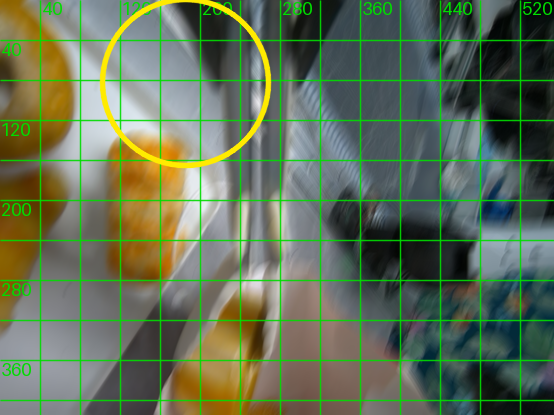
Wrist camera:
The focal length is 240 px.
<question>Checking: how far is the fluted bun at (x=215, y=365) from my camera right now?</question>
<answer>142 mm</answer>
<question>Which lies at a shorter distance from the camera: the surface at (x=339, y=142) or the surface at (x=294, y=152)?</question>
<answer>the surface at (x=294, y=152)</answer>
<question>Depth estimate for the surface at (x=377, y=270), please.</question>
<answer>487 mm</answer>
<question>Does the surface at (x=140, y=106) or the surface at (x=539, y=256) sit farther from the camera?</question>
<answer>the surface at (x=539, y=256)</answer>
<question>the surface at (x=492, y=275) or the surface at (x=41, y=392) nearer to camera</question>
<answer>the surface at (x=41, y=392)</answer>
